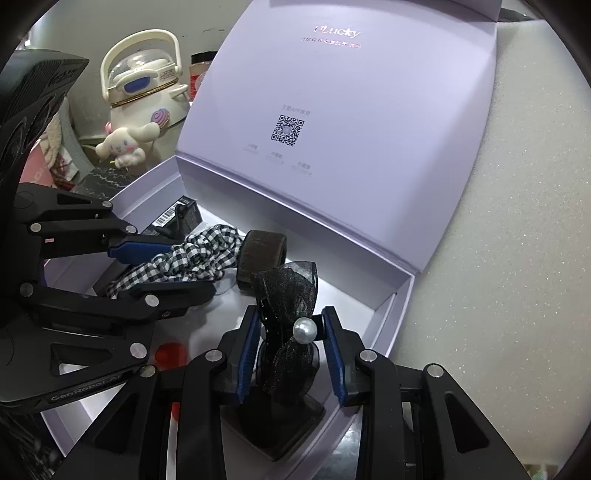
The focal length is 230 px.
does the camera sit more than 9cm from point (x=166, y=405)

no

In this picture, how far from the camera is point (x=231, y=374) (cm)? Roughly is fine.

The depth of point (x=231, y=374) is 7cm.

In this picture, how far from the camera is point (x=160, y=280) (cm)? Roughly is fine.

From the viewpoint of this photo, point (x=160, y=280) is 12cm away.

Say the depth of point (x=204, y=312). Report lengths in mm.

The distance between the lens and point (x=204, y=312) is 154mm.

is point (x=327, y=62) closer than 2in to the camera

no

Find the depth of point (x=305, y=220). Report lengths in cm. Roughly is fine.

From the lens, point (x=305, y=220) is about 14cm away.

